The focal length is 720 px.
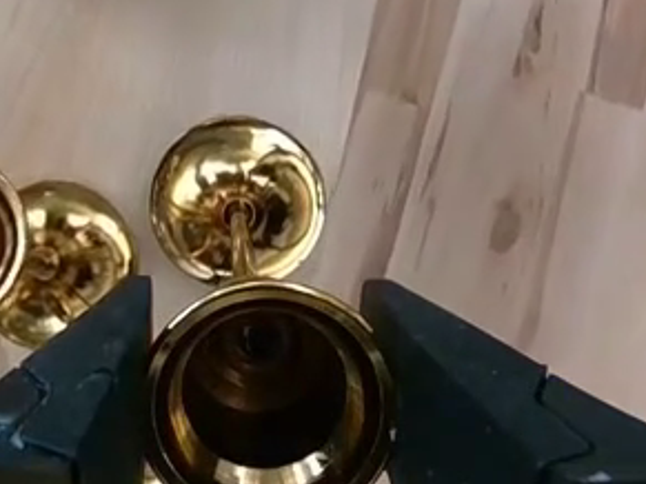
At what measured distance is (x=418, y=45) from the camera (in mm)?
477

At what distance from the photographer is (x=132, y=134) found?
28.8 centimetres

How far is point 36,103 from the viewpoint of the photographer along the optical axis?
11.05 inches

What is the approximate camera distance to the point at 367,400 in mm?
97

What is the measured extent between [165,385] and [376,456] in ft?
0.094

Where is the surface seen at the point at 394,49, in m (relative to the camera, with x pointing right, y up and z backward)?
(0.044, 0.124, -0.473)

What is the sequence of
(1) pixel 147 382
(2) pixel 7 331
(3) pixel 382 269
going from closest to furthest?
(1) pixel 147 382 → (2) pixel 7 331 → (3) pixel 382 269

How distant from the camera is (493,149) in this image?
0.482 m

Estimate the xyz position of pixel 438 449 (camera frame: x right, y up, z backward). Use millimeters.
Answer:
(12, -22, -82)

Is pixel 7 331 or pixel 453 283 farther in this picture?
pixel 453 283

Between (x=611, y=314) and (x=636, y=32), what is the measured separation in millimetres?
188

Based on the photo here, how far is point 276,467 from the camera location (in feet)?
0.329

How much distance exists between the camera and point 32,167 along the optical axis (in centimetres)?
27.9

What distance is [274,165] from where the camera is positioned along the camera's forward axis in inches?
10.78

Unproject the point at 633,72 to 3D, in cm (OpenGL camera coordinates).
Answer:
(20.1, 11.3, -50.9)

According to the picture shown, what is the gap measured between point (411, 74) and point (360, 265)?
128mm

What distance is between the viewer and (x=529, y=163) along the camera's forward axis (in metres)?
0.487

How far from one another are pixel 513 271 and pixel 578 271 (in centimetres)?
4.2

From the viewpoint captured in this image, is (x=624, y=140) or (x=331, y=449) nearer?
(x=331, y=449)

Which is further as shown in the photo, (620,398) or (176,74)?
(620,398)

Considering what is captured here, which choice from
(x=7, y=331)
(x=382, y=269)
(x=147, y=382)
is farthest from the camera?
(x=382, y=269)

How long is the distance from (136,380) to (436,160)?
409 mm

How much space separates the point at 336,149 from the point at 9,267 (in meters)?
0.192
